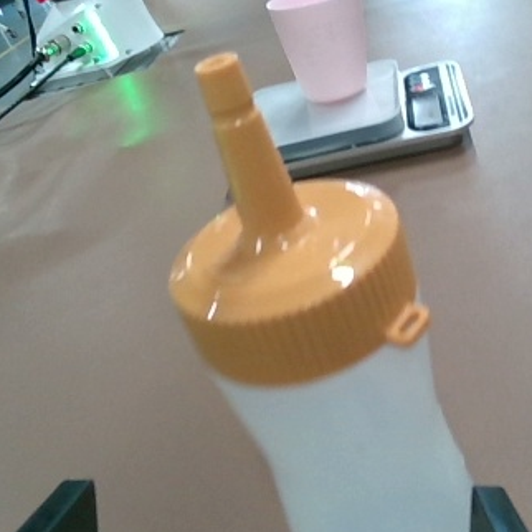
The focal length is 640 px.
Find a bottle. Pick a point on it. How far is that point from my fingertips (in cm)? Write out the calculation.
Where the fingertips would meet: at (289, 498), depth ≈ 16.4 cm
Bottle: at (291, 288), depth ≈ 12.1 cm
Ahead = object depth − fingertip depth = 12.1 − 16.4 = -4.3 cm
Right of the fingertips ≈ 0.3 cm
Down from the fingertips ≈ -5.5 cm
Straight-line distance = √(ahead² + right² + down²) = √((-4.3)² + 0.3² + (-5.5)²) = 7.0 cm
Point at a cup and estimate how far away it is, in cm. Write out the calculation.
Pixel: (318, 19)
Opposite edges: (284, 51), (366, 31)
Apparent size = √((366 − 284)² + (51 − 31)²) = 84 px
Real size ≈ 6.8 cm
Distance from the camera = focal length × real size / apparent size = 640 × 6.8 / 84 = 51.8 cm
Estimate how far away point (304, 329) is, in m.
0.121
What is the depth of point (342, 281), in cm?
12.1
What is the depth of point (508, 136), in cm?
48.9
